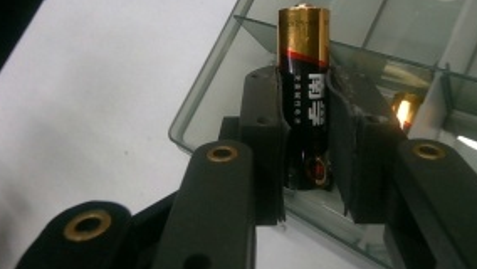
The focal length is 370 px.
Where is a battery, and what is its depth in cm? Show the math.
Position in the image: (303, 26)
Opposite edges: (302, 4), (304, 189)
Size in pixels = √((304 - 302)² + (189 - 4)²) = 185 px
Actual size ≈ 4.5 cm
Distance from the camera = focal length × actual size / size in pixels = 370 × 4.5 / 185 = 9.0 cm
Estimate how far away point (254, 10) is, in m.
0.180
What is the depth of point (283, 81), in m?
0.092
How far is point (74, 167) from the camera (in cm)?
25.6
